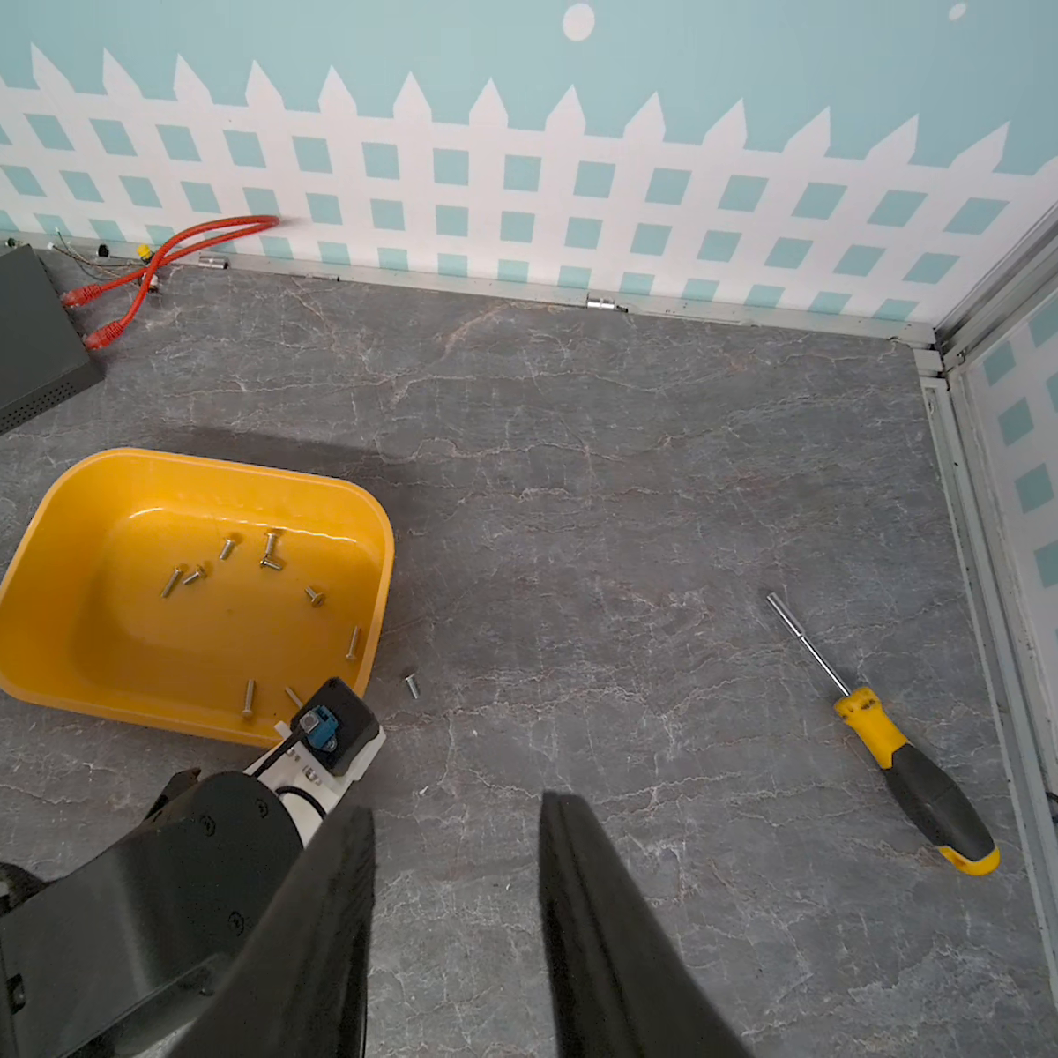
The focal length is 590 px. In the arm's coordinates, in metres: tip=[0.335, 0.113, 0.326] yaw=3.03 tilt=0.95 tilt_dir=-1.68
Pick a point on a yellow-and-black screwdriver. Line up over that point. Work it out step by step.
Yellow-and-black screwdriver: pixel (930, 799)
Going straight down, the gripper lands at: (460, 852)
Offset right in the picture ≈ 0.284 m
Offset up in the picture ≈ 0.029 m
Picture right, in the arm's axes = (cos(yaw), sin(yaw)) = (cos(3.03), sin(3.03)) = (-0.994, 0.111)
Picture up, in the arm's axes = (-sin(yaw), cos(yaw)) = (-0.111, -0.994)
Move = offset right × picture right + offset up × picture up = 0.284 × (-0.994, 0.111) + 0.029 × (-0.111, -0.994) = (-0.286, 0.003) m
Goal = tip + move = (0.335, 0.113) + (-0.286, 0.003) = (0.049, 0.116) m
Distance to move = √((-0.286)² + 0.003²) = 0.286 m
Lined up before moving (within 0.02 m)? 0.286 ≥ 0.02, so no
